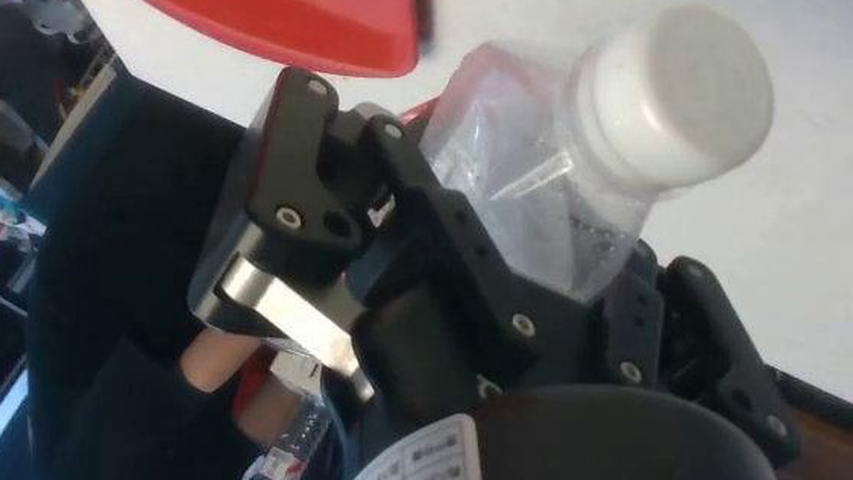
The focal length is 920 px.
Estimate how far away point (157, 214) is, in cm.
169.2
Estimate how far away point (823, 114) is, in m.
0.38
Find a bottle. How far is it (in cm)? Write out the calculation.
Pixel: (278, 477)
Endpoints: (269, 452), (302, 471)
Size in pixels = √((302 − 269)² + (471 − 452)²) = 38 px
Actual size ≈ 6.4 cm
Depth = focal length × actual size ÷ size in pixels = 920 × 6.4 ÷ 38 = 154.9 cm
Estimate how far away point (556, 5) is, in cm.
40.6
